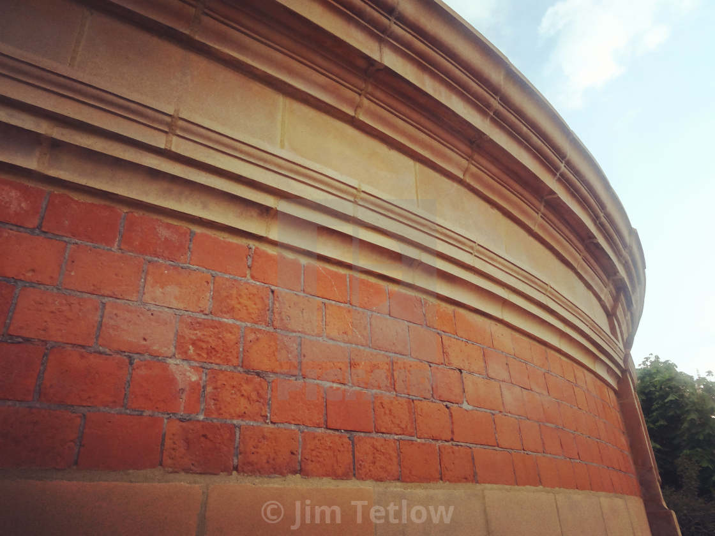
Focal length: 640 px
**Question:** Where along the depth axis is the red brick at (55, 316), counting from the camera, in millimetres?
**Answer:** 678 mm.

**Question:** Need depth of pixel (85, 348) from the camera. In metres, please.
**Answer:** 0.684 m.

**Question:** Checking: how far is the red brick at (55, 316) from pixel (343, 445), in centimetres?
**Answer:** 37.1 cm.

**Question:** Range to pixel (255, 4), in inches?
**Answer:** 34.9 in.

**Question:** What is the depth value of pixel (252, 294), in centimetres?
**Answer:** 81.5 cm.

